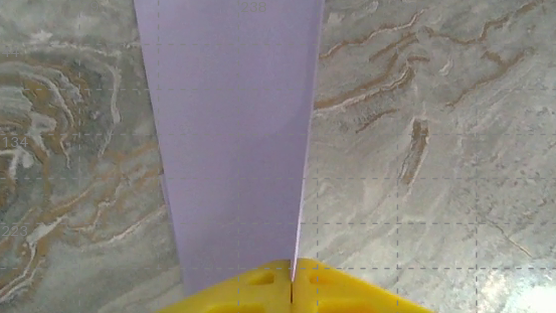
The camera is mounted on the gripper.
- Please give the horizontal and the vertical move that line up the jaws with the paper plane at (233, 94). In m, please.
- 0.018 meters left, then 0.027 meters up
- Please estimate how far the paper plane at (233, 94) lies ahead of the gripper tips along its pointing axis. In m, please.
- approx. 0.055 meters
